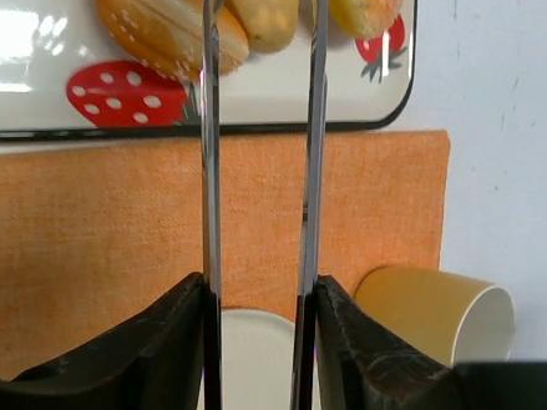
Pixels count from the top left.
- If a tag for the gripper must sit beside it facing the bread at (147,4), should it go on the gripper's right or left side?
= left
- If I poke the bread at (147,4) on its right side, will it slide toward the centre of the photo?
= no
